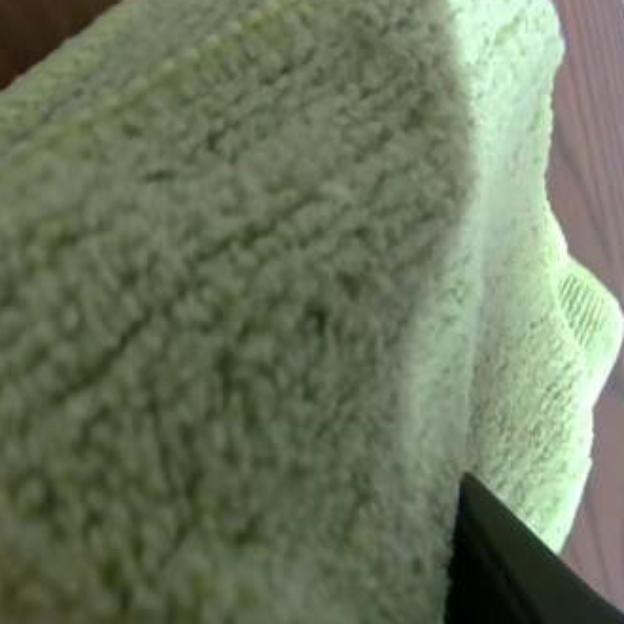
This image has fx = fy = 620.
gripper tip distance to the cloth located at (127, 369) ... 44mm
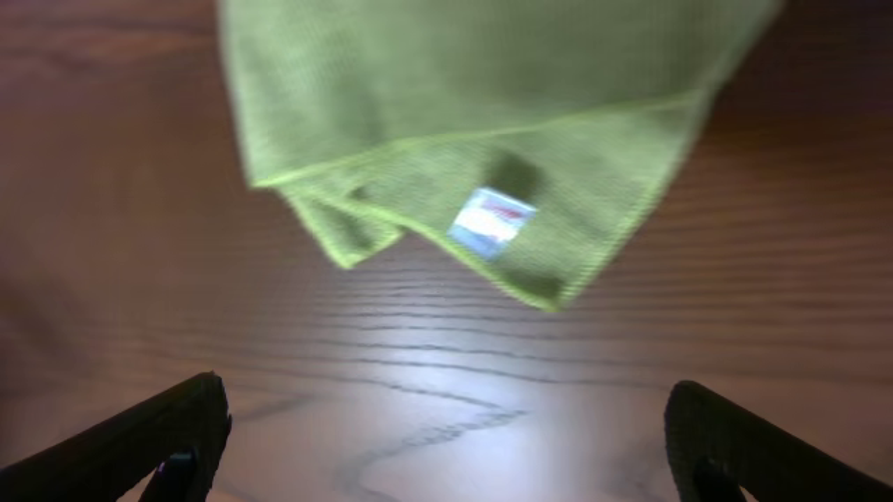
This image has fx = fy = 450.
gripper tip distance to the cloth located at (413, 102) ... 95mm
